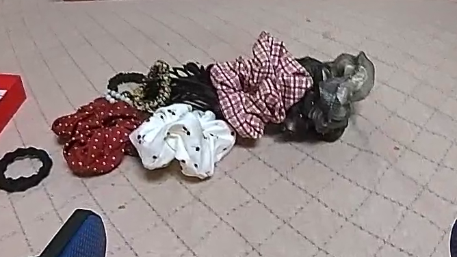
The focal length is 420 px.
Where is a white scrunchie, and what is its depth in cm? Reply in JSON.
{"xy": [180, 134], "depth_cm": 32.1}
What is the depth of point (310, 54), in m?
0.501
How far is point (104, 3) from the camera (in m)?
0.665
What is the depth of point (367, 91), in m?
0.366
